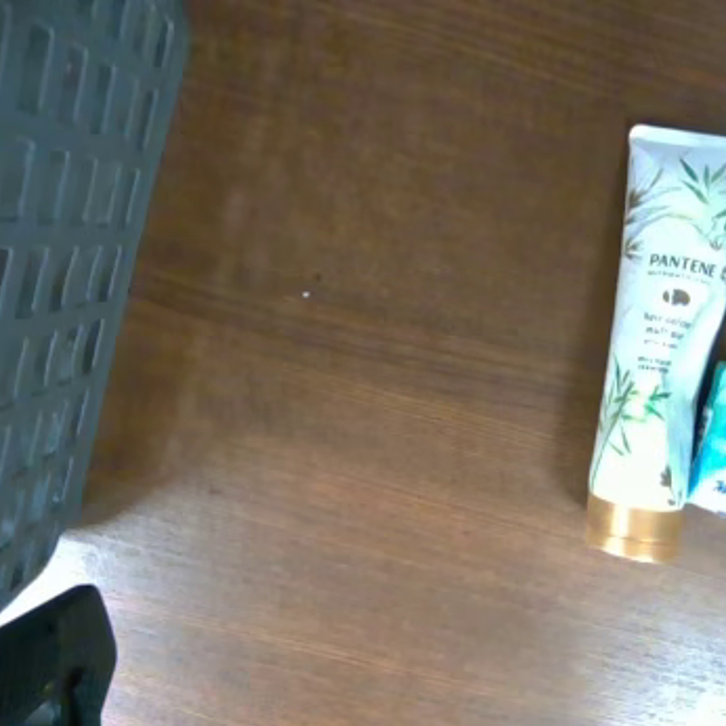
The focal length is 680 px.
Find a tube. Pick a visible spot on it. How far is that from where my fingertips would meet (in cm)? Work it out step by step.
Where the fingertips would meet: pixel (446, 620), depth ≈ 9.5 cm
Tube: pixel (706, 177), depth ≈ 32.6 cm
Ahead = object depth − fingertip depth = 32.6 − 9.5 = 23.1 cm
Right of the fingertips ≈ 12.2 cm
Down from the fingertips ≈ -13.1 cm
Total distance = √(ahead² + right² + down²) = √(23.1² + 12.2² + (-13.1)²) = 29.2 cm
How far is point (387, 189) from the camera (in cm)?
35.8
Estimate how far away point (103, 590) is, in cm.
39.9
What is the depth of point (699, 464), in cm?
34.6
